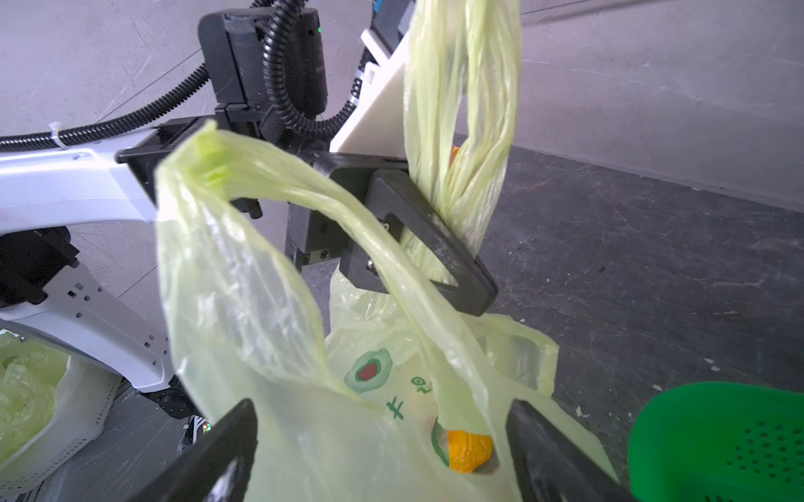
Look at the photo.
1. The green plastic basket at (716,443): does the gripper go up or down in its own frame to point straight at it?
Down.
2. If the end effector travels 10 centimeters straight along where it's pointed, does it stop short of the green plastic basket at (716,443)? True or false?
False.
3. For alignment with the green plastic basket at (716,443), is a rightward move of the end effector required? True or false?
True.
